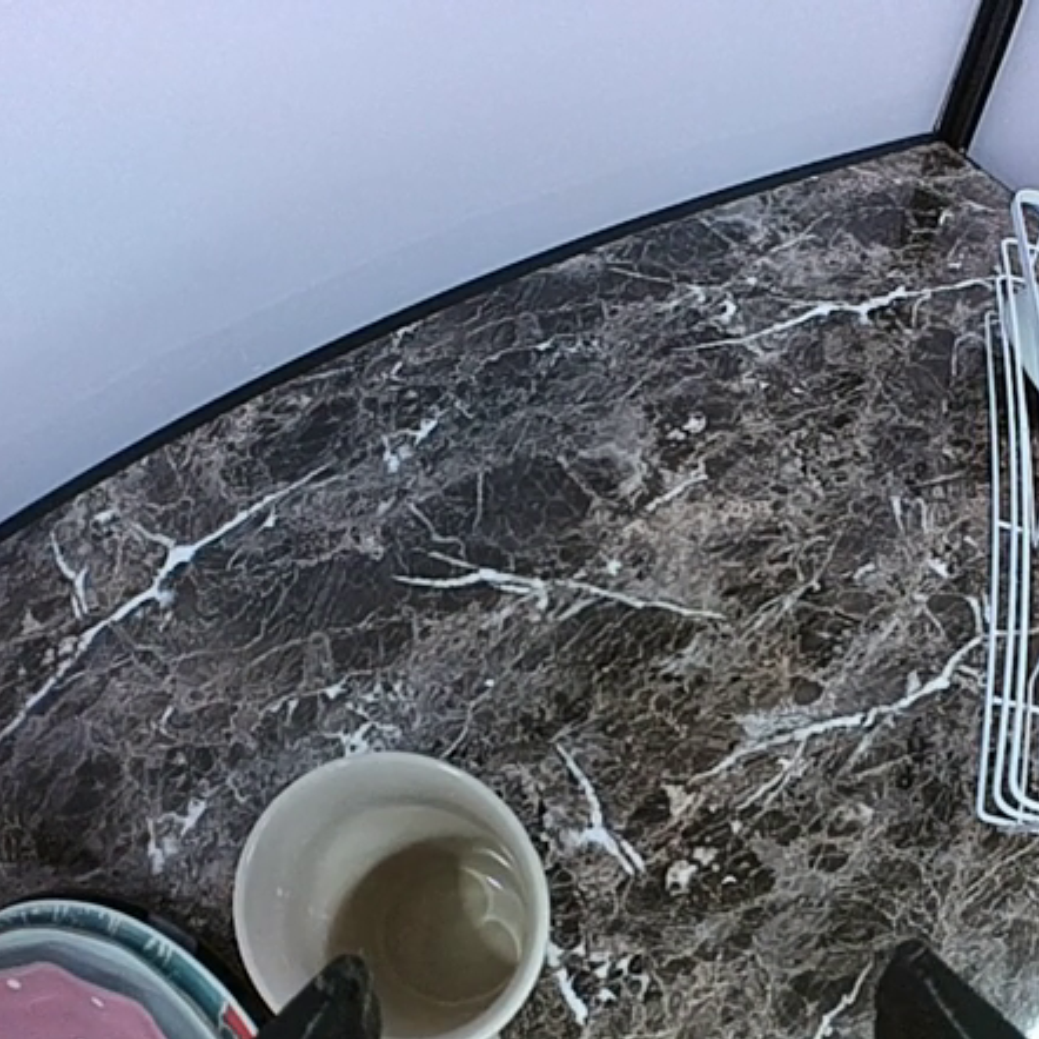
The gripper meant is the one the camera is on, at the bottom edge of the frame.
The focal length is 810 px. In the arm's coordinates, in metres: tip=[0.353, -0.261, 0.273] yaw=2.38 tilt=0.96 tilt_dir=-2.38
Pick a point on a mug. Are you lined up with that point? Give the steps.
Mug: pixel (389, 856)
Where the gripper would land if it went straight down: (589, 1003)
Error right in the picture ≈ -0.079 m
Error up in the picture ≈ 0.054 m
Picture right, in the arm's axes = (cos(yaw), sin(yaw)) = (cos(2.38), sin(2.38)) = (-0.724, 0.690)
Picture up, in the arm's axes = (-sin(yaw), cos(yaw)) = (-0.690, -0.724)
Move = error right * picture right + error up * picture up = -0.079 * (-0.724, 0.690) + 0.054 * (-0.690, -0.724) = (0.020, -0.094) m
New position = tip + move = (0.353, -0.261) + (0.020, -0.094) = (0.373, -0.355) m
Length of the move = sqrt(0.020^2 + (-0.094)^2) = 0.096 m
Lined up (within 0.02 m)? 0.096 >= 0.02, so no
